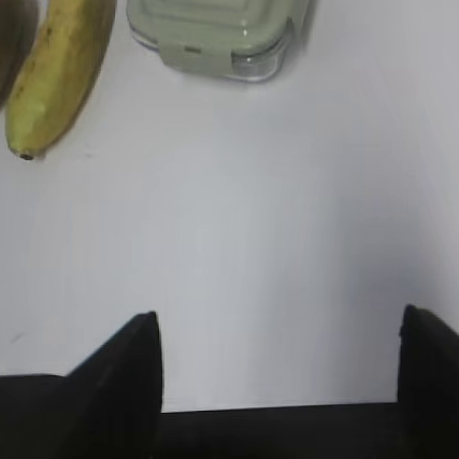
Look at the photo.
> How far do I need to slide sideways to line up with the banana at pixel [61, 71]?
Left: 13.3 cm
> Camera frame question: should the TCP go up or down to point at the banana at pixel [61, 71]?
Up
